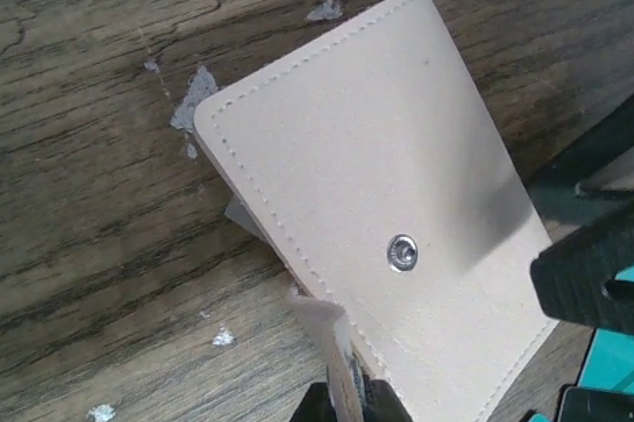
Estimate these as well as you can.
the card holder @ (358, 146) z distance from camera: 0.12 m
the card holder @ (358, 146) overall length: 0.10 m
